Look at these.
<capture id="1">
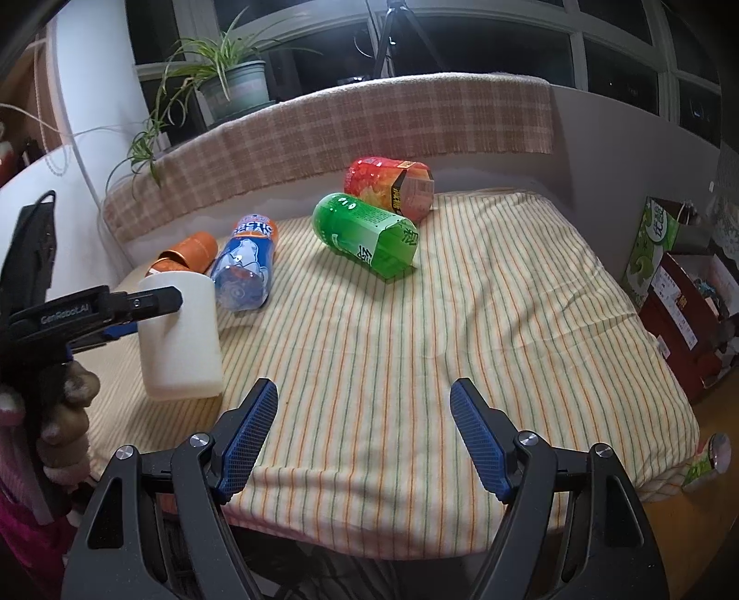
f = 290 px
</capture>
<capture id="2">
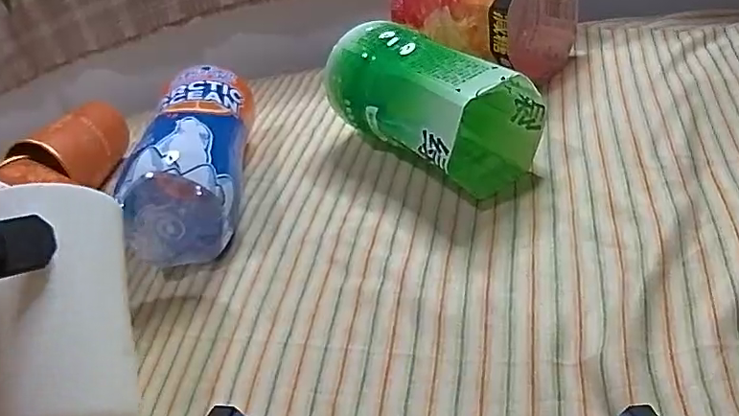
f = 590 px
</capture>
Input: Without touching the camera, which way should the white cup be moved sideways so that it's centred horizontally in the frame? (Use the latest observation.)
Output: right
